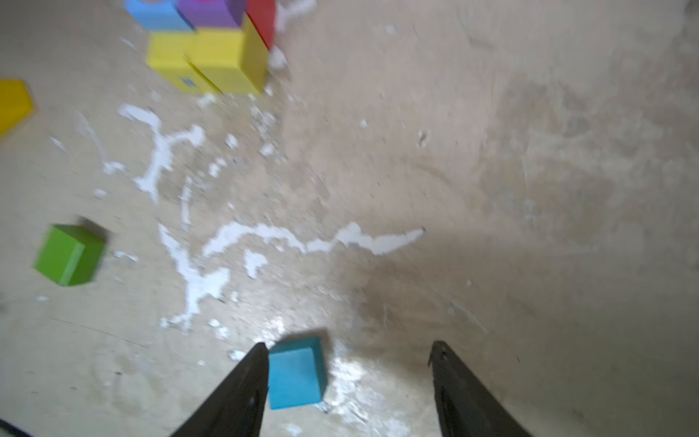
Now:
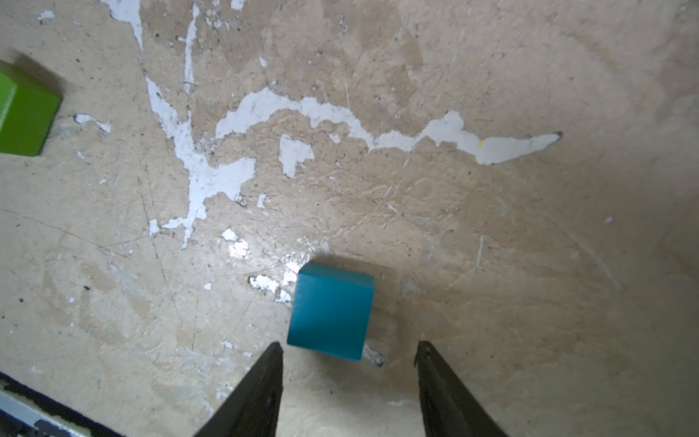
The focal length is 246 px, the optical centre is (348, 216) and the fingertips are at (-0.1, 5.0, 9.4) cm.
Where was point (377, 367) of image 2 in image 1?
[325, 414]
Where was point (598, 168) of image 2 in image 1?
[453, 249]
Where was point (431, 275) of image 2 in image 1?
[354, 337]
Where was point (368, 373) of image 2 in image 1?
[319, 420]
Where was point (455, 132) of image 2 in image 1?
[356, 235]
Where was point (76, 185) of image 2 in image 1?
[114, 299]
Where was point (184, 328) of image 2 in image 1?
[186, 397]
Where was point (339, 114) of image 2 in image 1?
[280, 232]
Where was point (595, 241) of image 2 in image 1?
[463, 300]
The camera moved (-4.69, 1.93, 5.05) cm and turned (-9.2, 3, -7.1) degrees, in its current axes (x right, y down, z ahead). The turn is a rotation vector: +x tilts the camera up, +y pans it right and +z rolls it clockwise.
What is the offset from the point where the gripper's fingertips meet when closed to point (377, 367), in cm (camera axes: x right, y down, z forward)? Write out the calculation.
In image 1: (325, 414)
Lens distortion: small
Corrected for the turn = (325, 414) rotated by (9.2, -3, 7.1) degrees = (295, 353)
Disparity in x = 295 − 377 = -82 px
Pixels from centre = 295 − 348 = -53 px
Depth = (focal length × move right − pixels from centre × move ahead) / disparity = (246 × (-4.69) − (-53) × 5.05) / (-82) = (-1153.74 − (-267.65)) / (-82) = -886.09 / (-82) = 10.8 cm
Right of the camera ≈ 1.3 cm
Down from the camera ≈ 6.2 cm
Offset = (right, down, depth) − fingertips = (1.3, 6.2, 10.8) − (-0.1, 5.0, 9.4) = (1.4, 1.2, 1.4) cm
If I closed now, would that point be between the fingertips? maybe
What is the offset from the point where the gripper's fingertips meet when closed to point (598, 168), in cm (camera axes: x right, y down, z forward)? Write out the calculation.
In image 1: (453, 249)
Lens distortion: small
Corrected for the turn = (453, 249) rotated by (9.2, -3, 7.1) degrees = (435, 221)
Disparity in x = 435 − 598 = -163 px
Pixels from centre = 435 − 348 = 87 px
Depth = (focal length × move right − pixels from centre × move ahead) / disparity = (246 × (-4.69) − 87 × 5.05) / (-163) = (-1153.74 − 439.35) / (-163) = -1593.09 / (-163) = 9.8 cm
Right of the camera = (x − centre x) × depth / focal length = (598 − 348) × 9.8 / 246 = 10.0 cm
Down from the camera = (y − centre y) × depth / focal length = (168 − 216) × 9.8 / 246 = -1.9 cm
Offset = (right, down, depth) − fingertips = (10.0, -1.9, 9.8) − (-0.1, 5.0, 9.4) = (10.1, -6.9, 0.4) cm
If I closed now, would that point be between the fingertips? no
